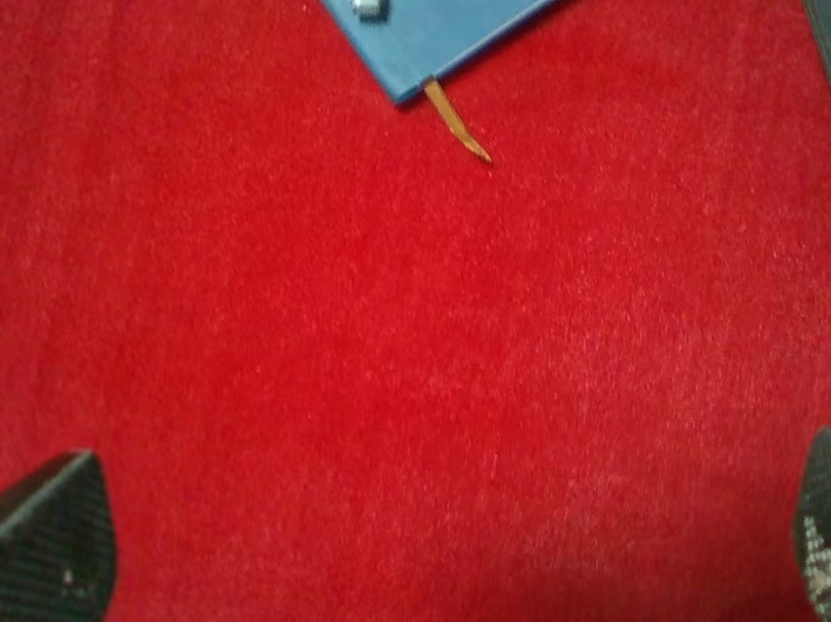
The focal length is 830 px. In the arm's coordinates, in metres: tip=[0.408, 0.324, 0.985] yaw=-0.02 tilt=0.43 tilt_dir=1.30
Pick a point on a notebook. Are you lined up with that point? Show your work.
Notebook: at (448, 10)
Spot straight below the gripper: (363, 374)
Gap right in the image ≈ 0.037 m
Gap up in the image ≈ 0.157 m
Image right, in the arm's axes = (cos(yaw), sin(yaw)) = (cos(-0.02), sin(-0.02)) = (1.000, -0.020)
Image up, in the arm's axes = (-sin(yaw), cos(yaw)) = (0.020, 1.000)
Move = gap right × image right + gap up × image up = 0.037 × (1.000, -0.020) + 0.157 × (0.020, 1.000) = (0.040, 0.156) m
Target = tip + move = (0.408, 0.324) + (0.040, 0.156) = (0.448, 0.480) m
Distance to move = √(0.040² + 0.156²) = 0.161 m
Lined up (within 0.02 m)? 0.161 ≥ 0.02, so no
